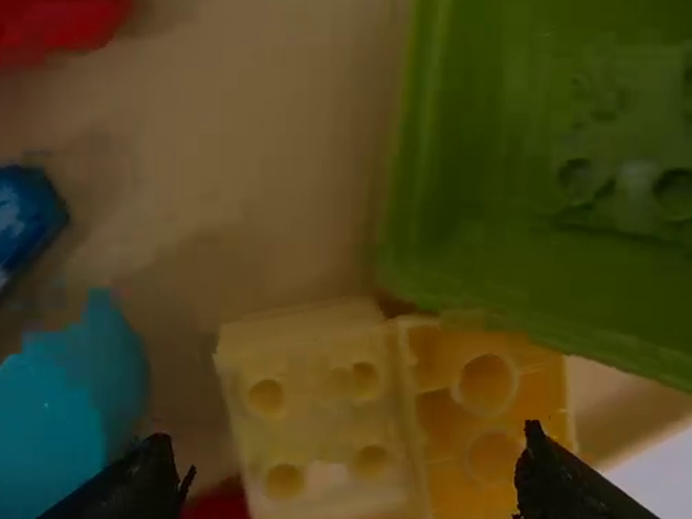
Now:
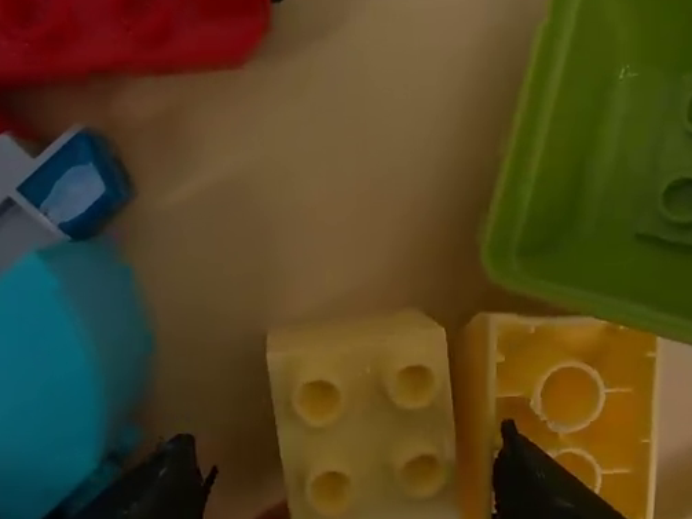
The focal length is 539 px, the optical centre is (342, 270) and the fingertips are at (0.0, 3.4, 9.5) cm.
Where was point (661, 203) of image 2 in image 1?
[556, 185]
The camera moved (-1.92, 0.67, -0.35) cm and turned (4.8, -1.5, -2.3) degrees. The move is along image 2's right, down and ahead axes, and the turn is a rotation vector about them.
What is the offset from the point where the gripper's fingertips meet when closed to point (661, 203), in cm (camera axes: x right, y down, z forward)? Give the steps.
Same point in image 1: (556, 185)
Lens distortion: small
With the camera's turn undone = (556, 185) rotated by (-4.8, 1.5, 2.3) degrees = (573, 239)
Shift in x = 573 - 661 = -88 px
Pixels from centre = 573 - 342 = 231 px
Depth = (focal length * move right - pixels from centre * move ahead) / shift = (539 * (-1.92) - 231 * (-0.35)) / (-88) = (-1034.88 - (-80.85)) / (-88) = -954.03 / (-88) = 10.8 cm
Right of the camera = (x - centre x) * depth / focal length = (661 - 342) * 10.8 / 539 = 6.4 cm
Down from the camera = (y - centre y) * depth / focal length = (203 - 270) * 10.8 / 539 = -1.3 cm
Offset = (right, down, depth) - fingertips = (6.4, -1.3, 10.8) - (0.0, 3.4, 9.5) = (6.4, -4.7, 1.3) cm
Would the fingertips close on that exact spot? no
